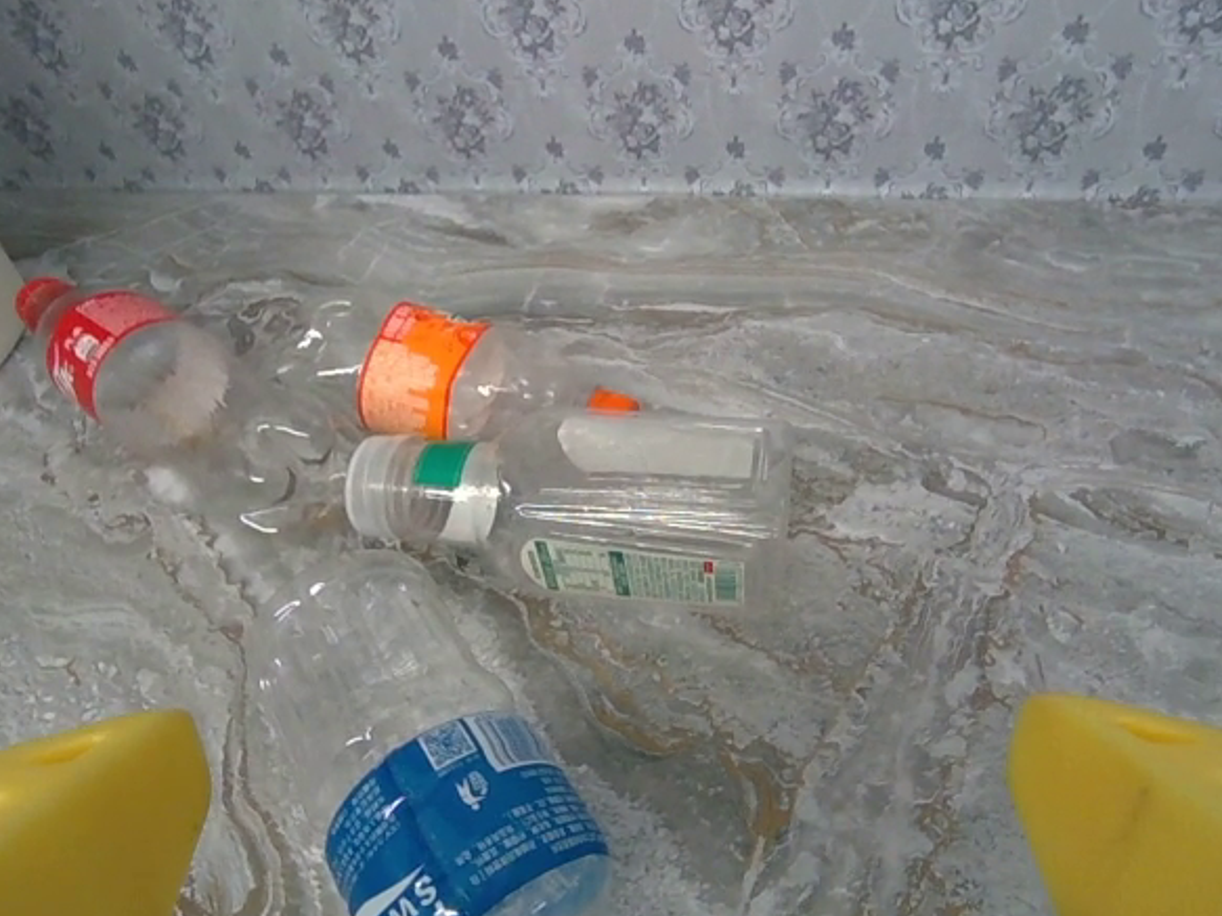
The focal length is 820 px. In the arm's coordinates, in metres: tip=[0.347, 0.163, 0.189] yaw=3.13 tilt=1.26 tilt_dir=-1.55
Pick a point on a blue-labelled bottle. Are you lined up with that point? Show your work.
Blue-labelled bottle: pixel (460, 820)
Spot straight below the gripper: below the picture
Error right in the picture ≈ -0.046 m
Error up in the picture ≈ 0.033 m
Picture right, in the arm's axes = (cos(yaw), sin(yaw)) = (cos(3.13), sin(3.13)) = (-1.000, 0.012)
Picture up, in the arm's axes = (-sin(yaw), cos(yaw)) = (-0.012, -1.000)
Move = error right × picture right + error up × picture up = -0.046 × (-1.000, 0.012) + 0.033 × (-0.012, -1.000) = (0.046, -0.034) m
New position = tip + move = (0.347, 0.163) + (0.046, -0.034) = (0.393, 0.129) m
Length of the move = √(0.046² + (-0.034)²) = 0.057 m
Lined up (within 0.02 m)? 0.057 ≥ 0.02, so no
